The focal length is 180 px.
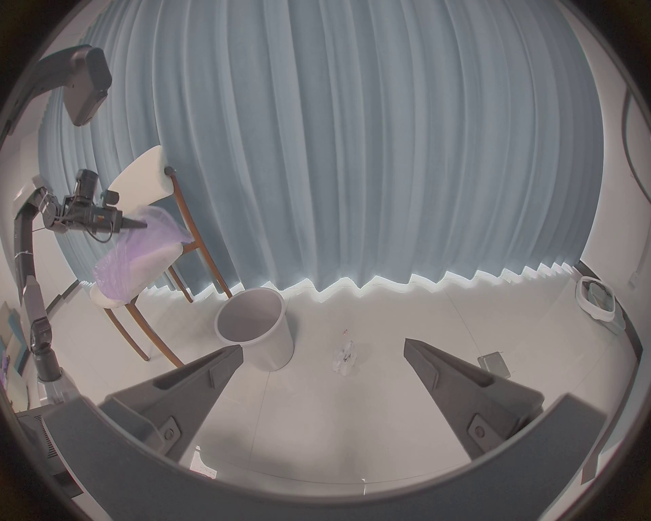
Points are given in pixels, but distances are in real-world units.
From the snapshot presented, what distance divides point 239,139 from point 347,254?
0.660m

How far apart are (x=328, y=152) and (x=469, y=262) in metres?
0.867

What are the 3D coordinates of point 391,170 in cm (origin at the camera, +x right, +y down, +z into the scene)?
(25.1, -33.8, 59.0)

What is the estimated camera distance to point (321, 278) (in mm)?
840

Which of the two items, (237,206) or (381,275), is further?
(381,275)

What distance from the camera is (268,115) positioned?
0.492 m

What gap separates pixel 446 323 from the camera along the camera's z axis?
64.9cm

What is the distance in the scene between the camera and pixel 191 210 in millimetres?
677

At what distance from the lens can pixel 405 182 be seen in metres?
0.594

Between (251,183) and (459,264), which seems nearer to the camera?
(251,183)

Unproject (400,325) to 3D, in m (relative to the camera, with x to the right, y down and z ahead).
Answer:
(0.320, 0.268, 0.677)

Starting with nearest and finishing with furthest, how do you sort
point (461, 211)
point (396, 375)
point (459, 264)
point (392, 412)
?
point (392, 412)
point (396, 375)
point (461, 211)
point (459, 264)

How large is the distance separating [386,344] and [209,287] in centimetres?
107.0

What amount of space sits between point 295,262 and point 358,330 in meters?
0.444

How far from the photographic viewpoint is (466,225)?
25.69 inches

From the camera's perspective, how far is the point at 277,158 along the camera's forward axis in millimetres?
600

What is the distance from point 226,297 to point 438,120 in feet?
4.188

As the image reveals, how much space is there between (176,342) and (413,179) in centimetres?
128.3

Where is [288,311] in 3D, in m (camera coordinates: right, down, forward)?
(-0.169, 0.236, 0.804)

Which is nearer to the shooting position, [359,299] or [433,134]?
[433,134]

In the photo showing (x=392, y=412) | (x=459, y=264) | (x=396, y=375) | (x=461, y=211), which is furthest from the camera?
(x=459, y=264)

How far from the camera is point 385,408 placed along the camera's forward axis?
41.7cm

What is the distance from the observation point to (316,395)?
477 millimetres
